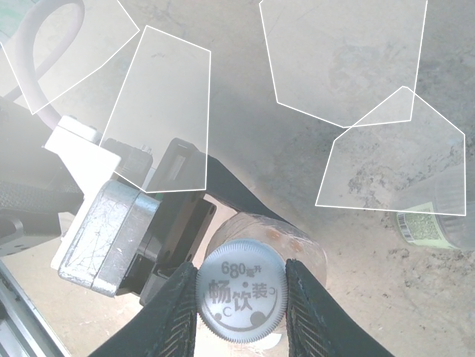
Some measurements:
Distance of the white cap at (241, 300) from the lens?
about 87 mm

